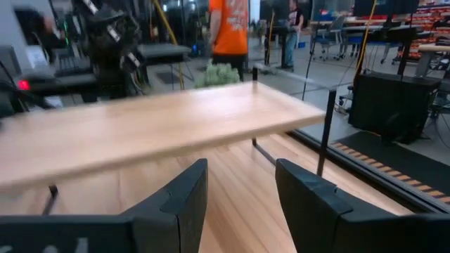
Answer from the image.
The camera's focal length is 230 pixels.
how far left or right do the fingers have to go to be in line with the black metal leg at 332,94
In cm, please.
Around 12.7 centimetres right.
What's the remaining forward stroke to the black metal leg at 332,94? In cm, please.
It's 19.1 centimetres.
